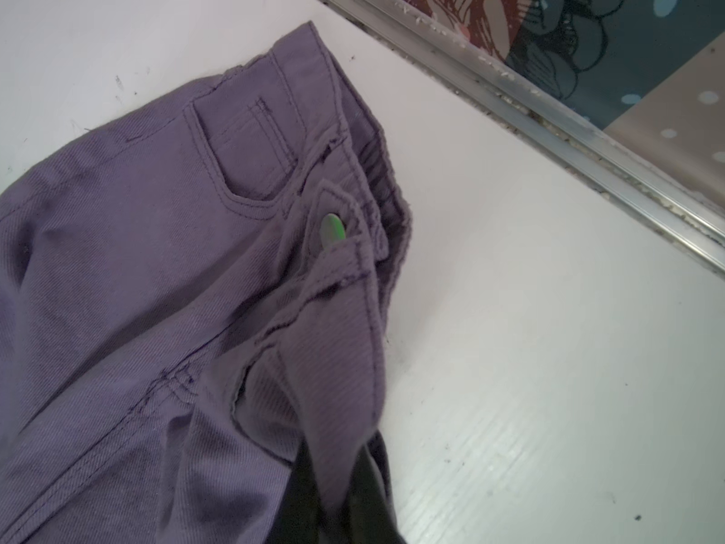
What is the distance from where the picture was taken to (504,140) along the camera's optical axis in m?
0.196

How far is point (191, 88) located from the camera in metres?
0.202

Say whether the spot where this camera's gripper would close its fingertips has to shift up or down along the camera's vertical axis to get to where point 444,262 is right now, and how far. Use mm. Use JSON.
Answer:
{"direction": "up", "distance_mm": 55}

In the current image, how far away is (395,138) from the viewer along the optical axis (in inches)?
7.87

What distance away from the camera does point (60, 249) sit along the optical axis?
186 mm

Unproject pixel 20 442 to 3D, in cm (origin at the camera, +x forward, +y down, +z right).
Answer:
(15.7, 9.3, -19.9)

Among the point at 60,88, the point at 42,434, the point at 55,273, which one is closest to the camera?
the point at 42,434

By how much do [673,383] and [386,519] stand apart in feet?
0.625

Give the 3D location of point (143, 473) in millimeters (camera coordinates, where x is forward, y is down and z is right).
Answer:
(165, 109, -128)

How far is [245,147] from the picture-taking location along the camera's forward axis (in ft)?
0.640

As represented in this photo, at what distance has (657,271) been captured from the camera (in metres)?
0.183

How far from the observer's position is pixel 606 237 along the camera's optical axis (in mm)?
186

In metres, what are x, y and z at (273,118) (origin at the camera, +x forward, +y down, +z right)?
(0.196, -0.095, -0.060)

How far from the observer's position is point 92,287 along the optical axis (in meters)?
0.185

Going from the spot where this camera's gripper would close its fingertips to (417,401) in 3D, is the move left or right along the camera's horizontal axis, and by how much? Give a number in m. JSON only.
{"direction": "right", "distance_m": 0.040}

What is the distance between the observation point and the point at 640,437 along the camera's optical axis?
172 mm

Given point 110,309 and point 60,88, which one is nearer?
point 110,309

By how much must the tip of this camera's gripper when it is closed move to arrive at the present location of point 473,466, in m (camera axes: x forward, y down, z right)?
(0.077, 0.048, 0.068)

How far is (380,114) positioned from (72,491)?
281 millimetres

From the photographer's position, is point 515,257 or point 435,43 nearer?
point 515,257

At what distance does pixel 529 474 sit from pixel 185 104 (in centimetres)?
29.8

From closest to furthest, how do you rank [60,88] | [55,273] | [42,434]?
[42,434] < [55,273] < [60,88]

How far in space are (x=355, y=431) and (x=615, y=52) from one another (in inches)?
9.70

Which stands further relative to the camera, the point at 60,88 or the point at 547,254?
the point at 60,88

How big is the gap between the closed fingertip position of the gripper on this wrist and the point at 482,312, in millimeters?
120

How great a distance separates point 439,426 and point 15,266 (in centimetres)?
28.6

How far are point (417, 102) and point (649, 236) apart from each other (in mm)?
150
